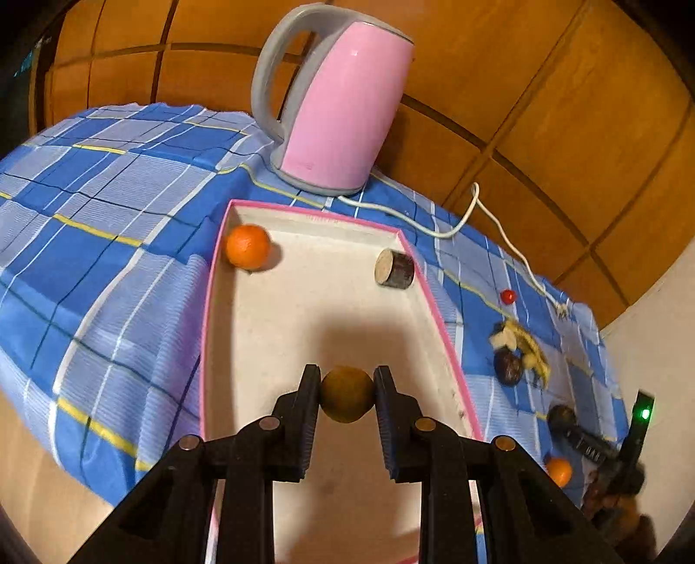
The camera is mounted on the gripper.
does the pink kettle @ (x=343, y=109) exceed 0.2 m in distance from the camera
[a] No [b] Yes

[b] Yes

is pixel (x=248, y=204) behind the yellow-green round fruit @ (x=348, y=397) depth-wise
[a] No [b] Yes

[b] Yes

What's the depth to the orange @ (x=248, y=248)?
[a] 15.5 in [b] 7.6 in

[b] 7.6 in

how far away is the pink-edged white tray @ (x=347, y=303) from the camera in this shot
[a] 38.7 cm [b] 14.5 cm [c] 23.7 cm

[c] 23.7 cm

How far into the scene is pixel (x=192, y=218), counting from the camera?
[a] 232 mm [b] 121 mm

[a] 232 mm

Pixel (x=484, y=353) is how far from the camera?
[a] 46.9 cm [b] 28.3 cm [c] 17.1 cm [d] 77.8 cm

[b] 28.3 cm

